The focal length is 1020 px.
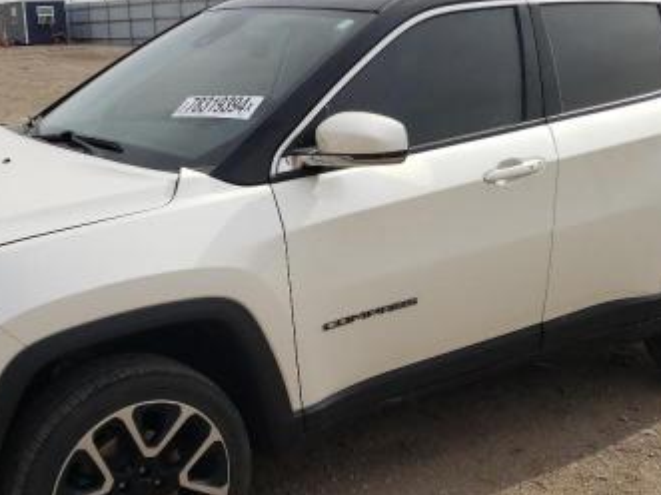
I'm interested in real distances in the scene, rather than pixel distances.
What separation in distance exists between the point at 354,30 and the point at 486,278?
3.14 feet

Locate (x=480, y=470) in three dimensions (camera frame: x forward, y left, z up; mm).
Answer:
(3891, -572, -852)

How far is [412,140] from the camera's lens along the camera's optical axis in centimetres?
344

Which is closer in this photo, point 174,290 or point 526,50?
point 174,290

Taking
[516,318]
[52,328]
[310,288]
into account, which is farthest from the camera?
[516,318]

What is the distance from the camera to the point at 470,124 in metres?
3.60

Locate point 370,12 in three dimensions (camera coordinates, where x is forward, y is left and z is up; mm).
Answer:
(3491, -132, 788)

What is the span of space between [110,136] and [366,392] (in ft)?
4.12

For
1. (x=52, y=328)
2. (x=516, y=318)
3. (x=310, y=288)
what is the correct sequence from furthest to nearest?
(x=516, y=318)
(x=310, y=288)
(x=52, y=328)

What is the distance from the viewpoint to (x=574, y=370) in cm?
490

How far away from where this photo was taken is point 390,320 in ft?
11.0

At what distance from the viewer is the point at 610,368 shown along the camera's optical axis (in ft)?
16.2

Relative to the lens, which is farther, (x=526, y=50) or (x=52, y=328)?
(x=526, y=50)

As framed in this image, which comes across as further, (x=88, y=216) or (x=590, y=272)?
(x=590, y=272)

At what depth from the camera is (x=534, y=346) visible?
3850 millimetres

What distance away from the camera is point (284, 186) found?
310 centimetres

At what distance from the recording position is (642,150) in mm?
4023

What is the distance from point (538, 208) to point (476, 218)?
1.01ft

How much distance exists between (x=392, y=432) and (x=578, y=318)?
88 cm

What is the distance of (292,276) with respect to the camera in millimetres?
3076

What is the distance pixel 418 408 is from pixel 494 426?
351mm

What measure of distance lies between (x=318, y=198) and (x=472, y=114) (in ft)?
2.57

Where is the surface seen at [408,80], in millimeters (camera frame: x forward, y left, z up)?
(3485, -260, 559)
